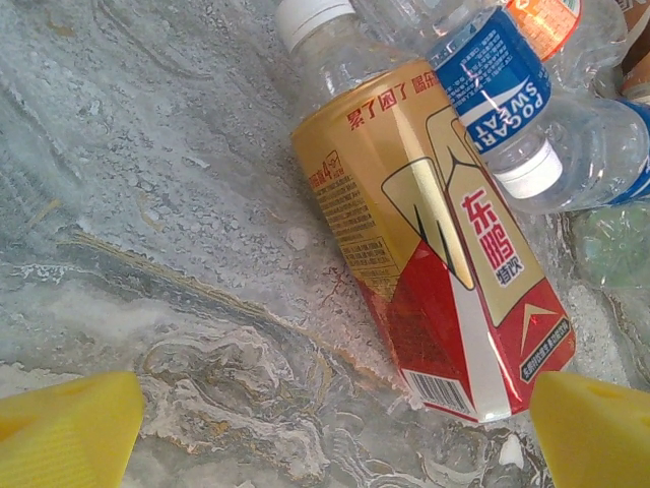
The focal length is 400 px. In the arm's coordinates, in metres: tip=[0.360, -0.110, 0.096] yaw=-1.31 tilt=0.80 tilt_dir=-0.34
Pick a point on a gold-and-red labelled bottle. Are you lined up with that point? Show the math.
Gold-and-red labelled bottle: at (427, 254)
Going straight down, the gripper lands at: (237, 363)
Gap right in the picture ≈ 0.050 m
Gap up in the picture ≈ 0.040 m
Picture right, in the arm's axes = (cos(yaw), sin(yaw)) = (cos(-1.31), sin(-1.31)) = (0.258, -0.966)
Picture up, in the arm's axes = (-sin(yaw), cos(yaw)) = (0.966, 0.258)
Move = gap right · picture right + gap up · picture up = 0.050 · (0.258, -0.966) + 0.040 · (0.966, 0.258) = (0.052, -0.038) m
Target = tip + move = (0.360, -0.110) + (0.052, -0.038) = (0.412, -0.148) m
Distance to move = √(0.052² + (-0.038)²) = 0.064 m
Lined up (within 0.02 m)? 0.064 ≥ 0.02, so no
